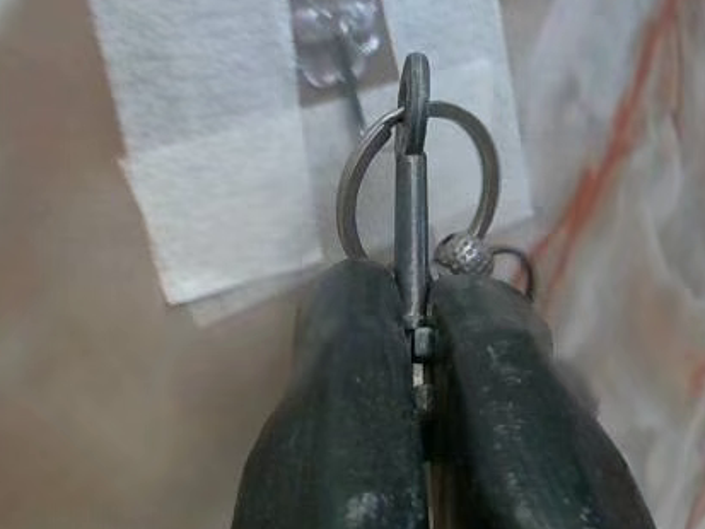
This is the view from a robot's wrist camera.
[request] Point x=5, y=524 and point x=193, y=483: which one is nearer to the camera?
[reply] point x=5, y=524
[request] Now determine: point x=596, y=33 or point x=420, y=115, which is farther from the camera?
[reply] point x=596, y=33
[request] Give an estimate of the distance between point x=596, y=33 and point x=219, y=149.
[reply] 4 in
